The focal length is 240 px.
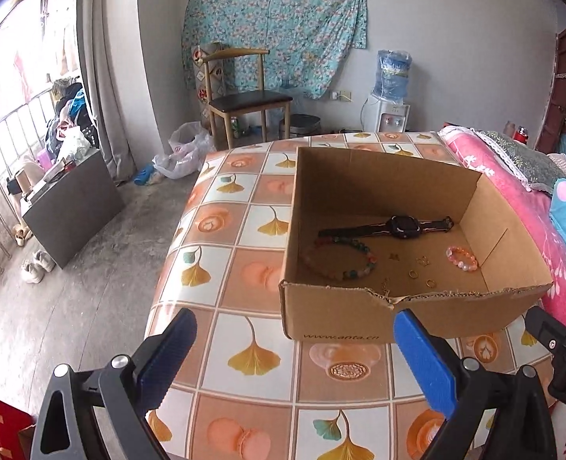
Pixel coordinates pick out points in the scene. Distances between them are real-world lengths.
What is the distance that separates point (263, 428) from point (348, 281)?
0.630 ft

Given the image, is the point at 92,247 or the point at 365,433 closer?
the point at 365,433

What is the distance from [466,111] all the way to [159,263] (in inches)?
97.96

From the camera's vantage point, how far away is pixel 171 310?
10.39 inches

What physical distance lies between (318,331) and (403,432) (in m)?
0.142

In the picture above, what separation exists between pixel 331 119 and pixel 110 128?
1.576 meters

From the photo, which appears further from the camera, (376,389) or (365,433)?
(376,389)

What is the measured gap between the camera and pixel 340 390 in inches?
7.63

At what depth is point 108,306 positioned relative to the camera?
74.4 centimetres

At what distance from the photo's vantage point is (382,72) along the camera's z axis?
4.331 ft

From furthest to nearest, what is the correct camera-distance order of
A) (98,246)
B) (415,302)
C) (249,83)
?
(249,83) > (98,246) > (415,302)

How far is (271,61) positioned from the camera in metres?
1.443

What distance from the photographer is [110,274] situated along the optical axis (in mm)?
855

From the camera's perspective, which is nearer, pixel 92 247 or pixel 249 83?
pixel 92 247

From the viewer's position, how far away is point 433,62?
128.6cm

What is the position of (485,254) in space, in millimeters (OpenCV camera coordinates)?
(303, 30, 271)

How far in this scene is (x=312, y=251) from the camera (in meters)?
0.318

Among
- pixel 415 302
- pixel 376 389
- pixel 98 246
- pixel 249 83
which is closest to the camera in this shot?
pixel 415 302

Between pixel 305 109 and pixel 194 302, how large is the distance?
1.768 meters

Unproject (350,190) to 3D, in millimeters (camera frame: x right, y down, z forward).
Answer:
(98, -59, 345)

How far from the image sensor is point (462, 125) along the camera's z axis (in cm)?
159.7

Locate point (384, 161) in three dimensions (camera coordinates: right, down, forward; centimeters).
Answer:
(14.0, -9.8, 30.9)

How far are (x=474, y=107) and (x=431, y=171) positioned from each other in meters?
2.122
